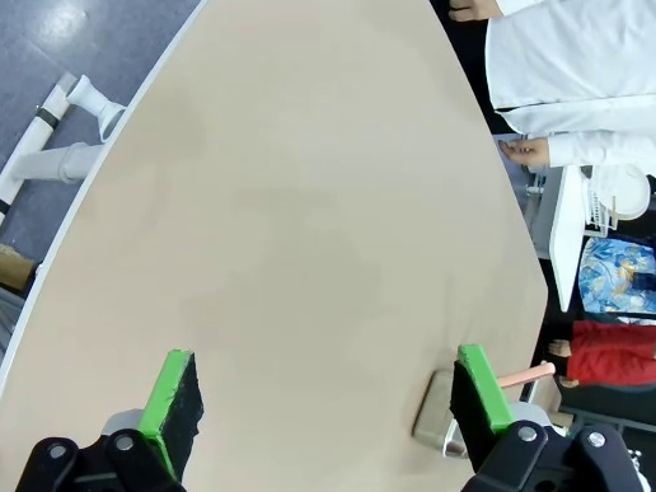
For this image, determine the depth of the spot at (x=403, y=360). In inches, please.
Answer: 21.3
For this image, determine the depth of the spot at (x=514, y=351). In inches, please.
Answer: 38.6
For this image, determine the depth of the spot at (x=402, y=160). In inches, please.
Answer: 18.8
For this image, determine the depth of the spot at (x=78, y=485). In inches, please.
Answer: 3.2
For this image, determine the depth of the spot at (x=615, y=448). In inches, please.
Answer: 3.4
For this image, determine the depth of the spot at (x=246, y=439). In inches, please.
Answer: 13.7
